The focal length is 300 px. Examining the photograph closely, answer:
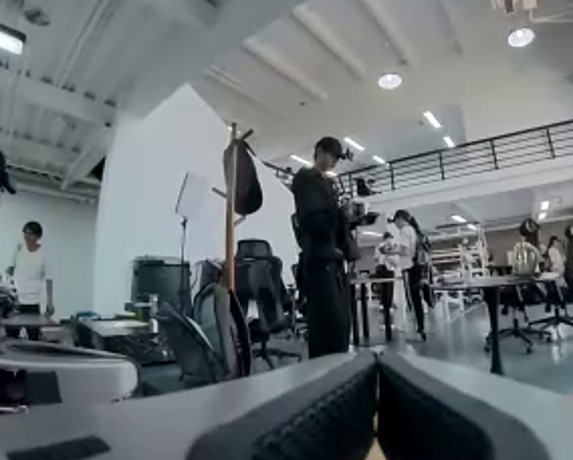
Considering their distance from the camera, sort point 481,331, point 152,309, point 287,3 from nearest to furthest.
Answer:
1. point 287,3
2. point 152,309
3. point 481,331

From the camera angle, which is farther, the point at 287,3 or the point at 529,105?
the point at 529,105

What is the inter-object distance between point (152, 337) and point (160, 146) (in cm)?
258.9

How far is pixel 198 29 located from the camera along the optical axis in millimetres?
1952

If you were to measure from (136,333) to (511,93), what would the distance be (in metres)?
6.357

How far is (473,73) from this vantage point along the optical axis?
4.538 m

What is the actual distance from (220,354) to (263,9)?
1826 millimetres

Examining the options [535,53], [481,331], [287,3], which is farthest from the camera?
[535,53]

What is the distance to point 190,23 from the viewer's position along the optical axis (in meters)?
1.848

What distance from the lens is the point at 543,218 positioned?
13.664ft

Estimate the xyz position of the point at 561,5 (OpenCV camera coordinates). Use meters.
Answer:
(3.996, -3.541, 2.699)

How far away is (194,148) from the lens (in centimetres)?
399.4

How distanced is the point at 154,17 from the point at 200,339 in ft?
7.427

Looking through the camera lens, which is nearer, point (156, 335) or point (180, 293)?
point (156, 335)

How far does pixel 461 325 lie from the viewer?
3452 millimetres

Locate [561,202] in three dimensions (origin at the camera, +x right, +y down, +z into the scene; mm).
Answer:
(4760, -420, 3928)

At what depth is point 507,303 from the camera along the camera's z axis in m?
2.237

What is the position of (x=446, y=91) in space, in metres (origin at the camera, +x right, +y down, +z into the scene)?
(2.955, -2.677, 4.913)

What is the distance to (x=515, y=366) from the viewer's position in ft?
5.625

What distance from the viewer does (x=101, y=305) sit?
9.427 ft

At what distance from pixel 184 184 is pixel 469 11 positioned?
187.20 inches

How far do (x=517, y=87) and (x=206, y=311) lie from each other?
20.239 feet

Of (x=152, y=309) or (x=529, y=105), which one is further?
(x=529, y=105)
